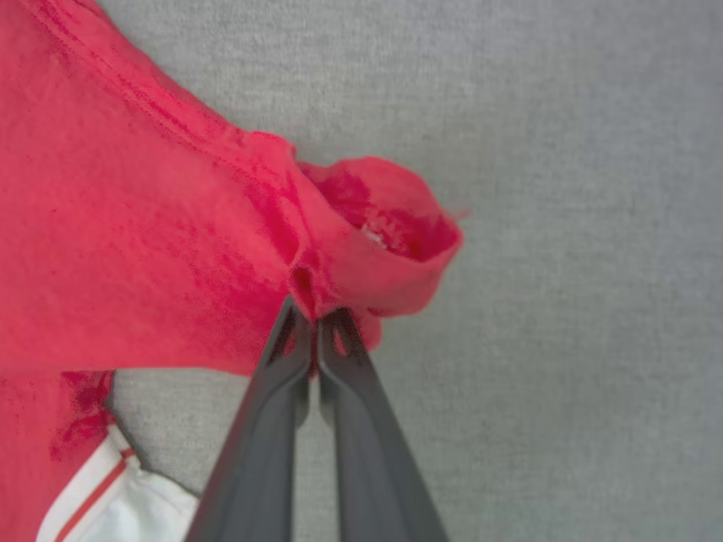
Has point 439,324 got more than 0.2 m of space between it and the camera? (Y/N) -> N
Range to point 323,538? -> approx. 0.166 m
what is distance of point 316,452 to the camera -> approx. 0.158 m
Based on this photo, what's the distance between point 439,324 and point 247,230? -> approx. 0.082 m
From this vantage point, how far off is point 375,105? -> approx. 0.160 m
